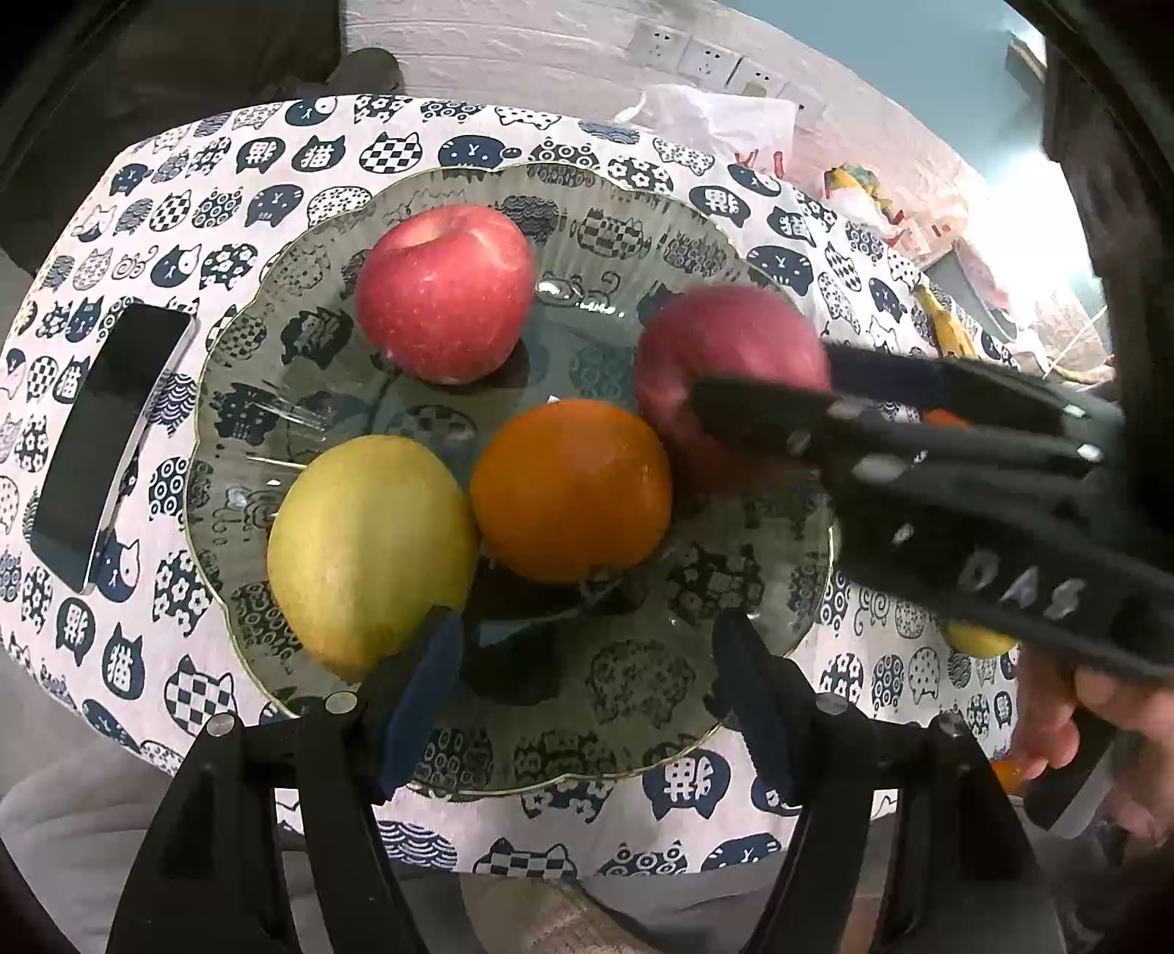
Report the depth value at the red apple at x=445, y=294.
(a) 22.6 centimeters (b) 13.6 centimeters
b
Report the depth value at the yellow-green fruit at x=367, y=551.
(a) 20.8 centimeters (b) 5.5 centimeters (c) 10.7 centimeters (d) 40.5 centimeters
c
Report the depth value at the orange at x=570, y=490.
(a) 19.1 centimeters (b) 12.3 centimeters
b
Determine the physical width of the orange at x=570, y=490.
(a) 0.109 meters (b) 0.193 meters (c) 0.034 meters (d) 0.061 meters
d
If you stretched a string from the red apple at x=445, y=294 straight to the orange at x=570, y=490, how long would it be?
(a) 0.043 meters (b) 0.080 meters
b
